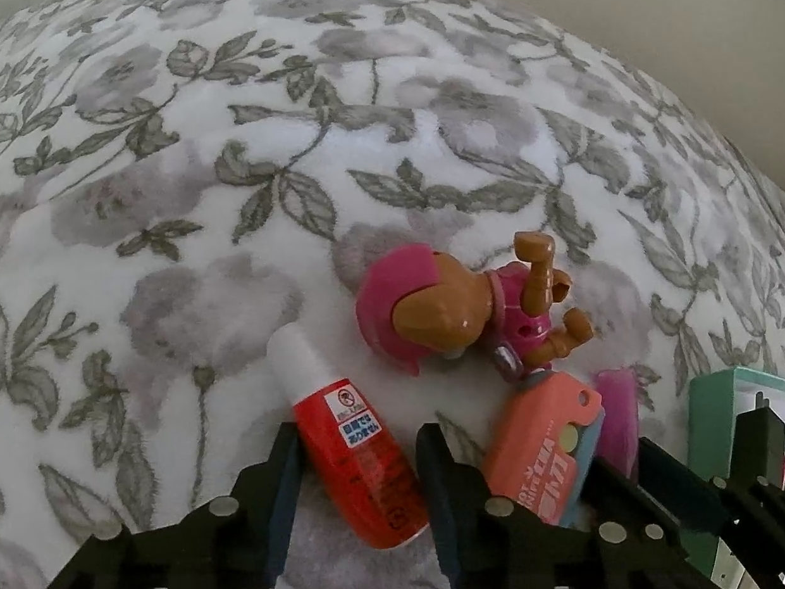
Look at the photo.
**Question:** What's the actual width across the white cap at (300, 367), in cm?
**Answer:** Approximately 1.6 centimetres.

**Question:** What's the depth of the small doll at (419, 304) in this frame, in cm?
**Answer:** Approximately 10.3 centimetres.

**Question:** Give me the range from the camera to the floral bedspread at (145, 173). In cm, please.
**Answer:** Approximately 13.4 centimetres.

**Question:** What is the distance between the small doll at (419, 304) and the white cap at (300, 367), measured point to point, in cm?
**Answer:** Approximately 4.3 centimetres.

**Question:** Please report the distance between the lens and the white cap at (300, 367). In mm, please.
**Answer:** Approximately 120 millimetres.

